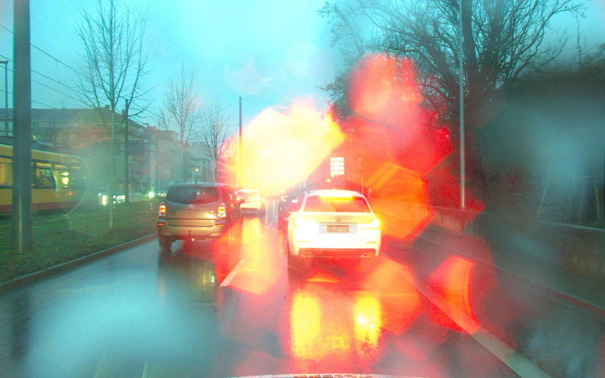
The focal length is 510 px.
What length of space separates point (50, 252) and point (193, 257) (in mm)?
2973

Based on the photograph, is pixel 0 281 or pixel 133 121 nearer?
pixel 0 281

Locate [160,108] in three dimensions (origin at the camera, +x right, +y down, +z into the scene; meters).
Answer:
(-7.19, -3.60, 24.89)

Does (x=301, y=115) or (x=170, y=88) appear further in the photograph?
(x=301, y=115)

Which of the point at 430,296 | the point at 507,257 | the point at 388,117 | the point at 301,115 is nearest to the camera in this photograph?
the point at 430,296

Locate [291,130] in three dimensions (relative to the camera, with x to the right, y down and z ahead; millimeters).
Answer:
(-2071, -7013, 67248)

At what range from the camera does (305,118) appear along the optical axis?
6721cm

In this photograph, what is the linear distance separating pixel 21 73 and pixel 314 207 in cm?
657

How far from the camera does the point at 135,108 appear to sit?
15.7m

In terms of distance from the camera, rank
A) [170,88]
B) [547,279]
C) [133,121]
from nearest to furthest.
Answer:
[547,279] < [133,121] < [170,88]

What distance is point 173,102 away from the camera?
25.4 meters

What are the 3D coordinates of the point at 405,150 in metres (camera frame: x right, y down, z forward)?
(5.60, -1.94, 29.09)

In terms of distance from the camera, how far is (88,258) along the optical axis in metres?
10.2

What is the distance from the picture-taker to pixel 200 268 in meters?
11.5

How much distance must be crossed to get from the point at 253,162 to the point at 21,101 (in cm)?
5554

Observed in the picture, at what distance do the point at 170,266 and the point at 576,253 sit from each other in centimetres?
815

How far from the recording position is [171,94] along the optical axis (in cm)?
2521

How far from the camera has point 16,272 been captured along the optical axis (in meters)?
8.13

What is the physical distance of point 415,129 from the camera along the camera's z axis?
29751 mm

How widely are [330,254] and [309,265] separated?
428mm

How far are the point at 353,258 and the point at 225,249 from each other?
3635 millimetres

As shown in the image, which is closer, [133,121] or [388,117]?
[133,121]

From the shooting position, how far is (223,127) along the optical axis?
36.1m
